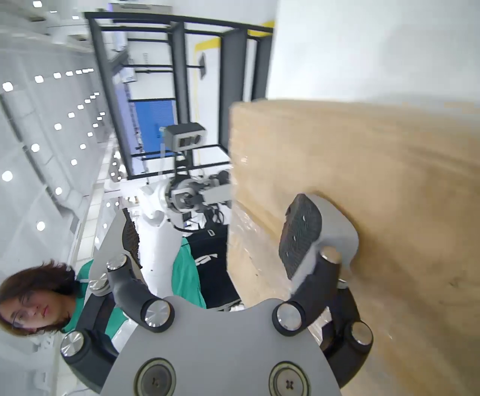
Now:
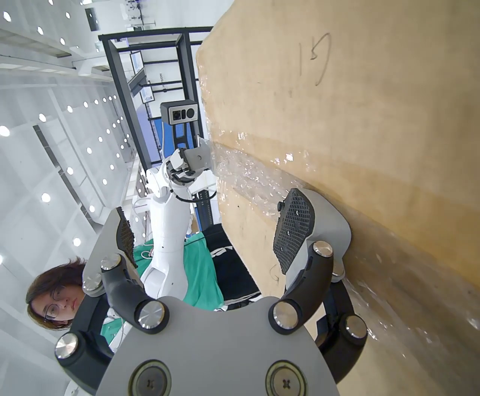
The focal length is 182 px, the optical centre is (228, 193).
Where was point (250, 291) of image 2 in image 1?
[232, 299]
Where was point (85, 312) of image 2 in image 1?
on the gripper
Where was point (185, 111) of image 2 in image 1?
[192, 138]
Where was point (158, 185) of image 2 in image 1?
[151, 207]
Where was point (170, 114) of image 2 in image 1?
[175, 140]
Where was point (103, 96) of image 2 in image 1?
[77, 68]
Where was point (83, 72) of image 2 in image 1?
[57, 40]
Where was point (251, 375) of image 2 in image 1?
on the gripper
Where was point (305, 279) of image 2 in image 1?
on the gripper
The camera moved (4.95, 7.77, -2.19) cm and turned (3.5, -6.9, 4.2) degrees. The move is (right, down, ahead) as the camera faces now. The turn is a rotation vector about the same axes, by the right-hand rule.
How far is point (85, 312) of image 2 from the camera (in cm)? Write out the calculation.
Match in image 1: it moves with the camera, so can't triangulate
Depth ≈ 6.7 cm
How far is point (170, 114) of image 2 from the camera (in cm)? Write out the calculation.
Match in image 1: (175, 140)
Lens distortion: small
With the camera's turn undone = (175, 140) rotated by (-3.5, 6.9, -4.2) degrees = (196, 156)
Shift in y = 156 − 114 = 42 px
Pixels from centre = 156 − 193 = -37 px
Depth = (focal length × move down − pixels from centre × move ahead) ÷ shift = (182 × 7.77 − (-37) × (-2.19)) ÷ 42 = (1414.14 − 81.03) ÷ 42 = 1333.11 ÷ 42 = 31.7 cm
